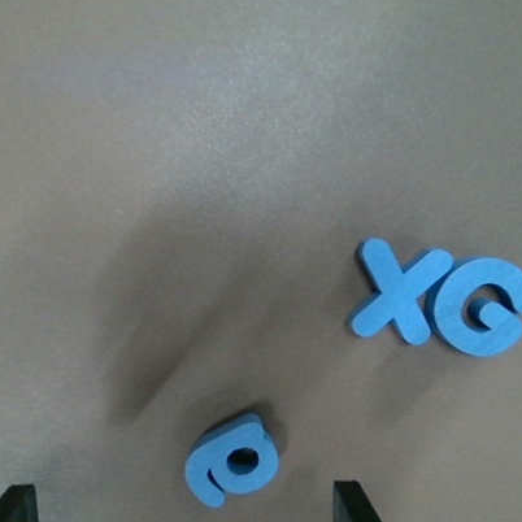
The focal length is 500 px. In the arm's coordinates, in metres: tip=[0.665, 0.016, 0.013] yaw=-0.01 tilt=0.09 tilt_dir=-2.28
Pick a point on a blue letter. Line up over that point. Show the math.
Blue letter: pixel (497, 327)
Going straight down, the gripper lands at: (189, 475)
Offset right in the picture ≈ 0.100 m
Offset up in the picture ≈ 0.052 m
Picture right, in the arm's axes = (cos(yaw), sin(yaw)) = (cos(-0.01), sin(-0.01)) = (1.000, -0.010)
Picture up, in the arm's axes = (-sin(yaw), cos(yaw)) = (0.010, 1.000)
Move = offset right * picture right + offset up * picture up = 0.100 * (1.000, -0.010) + 0.052 * (0.010, 1.000) = (0.101, 0.051) m
New position = tip + move = (0.665, 0.016) + (0.101, 0.051) = (0.766, 0.067) m
Length of the move = sqrt(0.101^2 + 0.051^2) = 0.113 m
Lined up before moving (within 0.02 m)? 0.113 >= 0.02, so no
